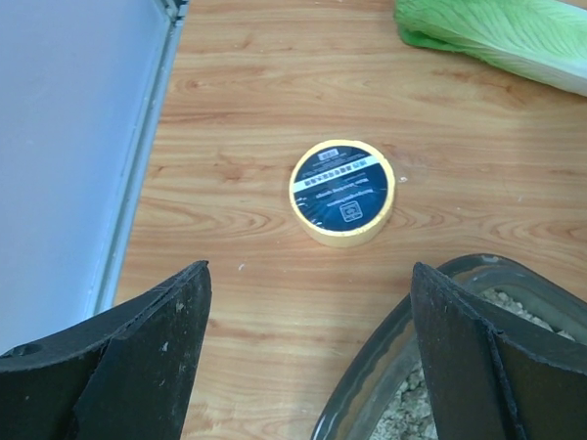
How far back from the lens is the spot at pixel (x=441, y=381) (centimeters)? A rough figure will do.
Maybe 11 centimeters.
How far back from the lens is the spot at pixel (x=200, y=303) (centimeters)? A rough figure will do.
Maybe 14 centimeters.
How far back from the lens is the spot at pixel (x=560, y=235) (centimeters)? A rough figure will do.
Maybe 41 centimeters.
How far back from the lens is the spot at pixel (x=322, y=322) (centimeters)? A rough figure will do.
Maybe 42 centimeters.
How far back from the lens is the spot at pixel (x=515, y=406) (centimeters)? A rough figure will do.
Maybe 7 centimeters.
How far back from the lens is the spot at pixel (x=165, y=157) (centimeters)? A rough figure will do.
Maybe 51 centimeters.
